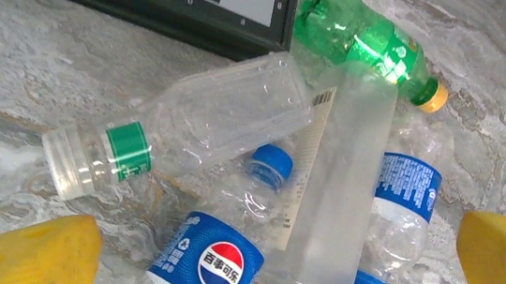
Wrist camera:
> Down or up: in the picture, where is the green label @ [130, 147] compared with the Pepsi bottle @ [199, 278]?
up
> Sideways direction to move the gripper toward the Pepsi bottle @ [199, 278]?
left
> Along the horizontal axis of the image, is the green label left or right of the green bottle @ [336, 25]?
left
> Which way, closer to the camera or farther from it, must the green bottle @ [336, 25] be carried to arrive at the green label?
closer
> i'm wondering: would 1 in forward take the fingertips past the Pepsi bottle @ [199, 278]? Return a boolean.
False
